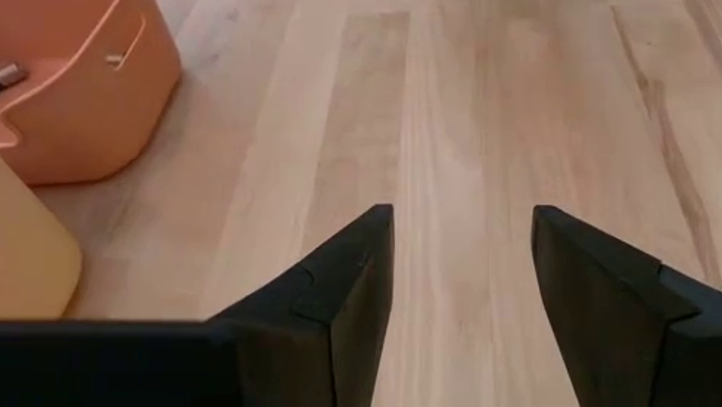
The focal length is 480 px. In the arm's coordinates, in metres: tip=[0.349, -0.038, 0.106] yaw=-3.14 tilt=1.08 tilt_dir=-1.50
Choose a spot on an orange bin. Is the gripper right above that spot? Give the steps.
Orange bin: at (59, 15)
Where the gripper would land: (488, 377)
Gap right in the image ≈ -0.280 m
Gap up in the image ≈ 0.234 m
Image right, in the arm's axes = (cos(yaw), sin(yaw)) = (cos(-3.14), sin(-3.14)) = (-1.000, -0.002)
Image up, in the arm's axes = (-sin(yaw), cos(yaw)) = (0.002, -1.000)
Move = gap right × image right + gap up × image up = -0.280 × (-1.000, -0.002) + 0.234 × (0.002, -1.000) = (0.280, -0.233) m
Goal = tip + move = (0.349, -0.038) + (0.280, -0.233) = (0.629, -0.271) m
Length of the move = √(0.280² + (-0.233)²) = 0.364 m
Lined up (within 0.02 m)? 0.364 ≥ 0.02, so no
